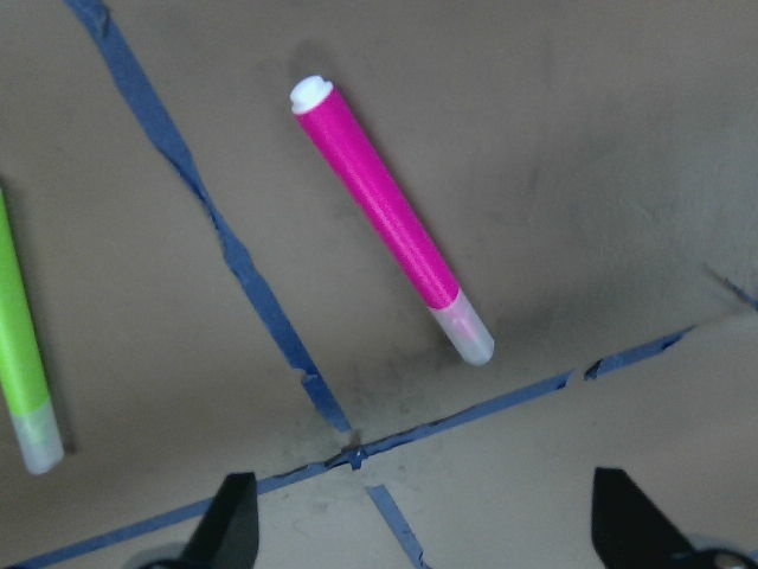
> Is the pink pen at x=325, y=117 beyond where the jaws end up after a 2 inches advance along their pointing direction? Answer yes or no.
no
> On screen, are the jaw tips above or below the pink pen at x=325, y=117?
In the frame, the jaw tips are below the pink pen at x=325, y=117.
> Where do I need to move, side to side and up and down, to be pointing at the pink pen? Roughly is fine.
Move the gripper 1 inch to the left and 4 inches up.
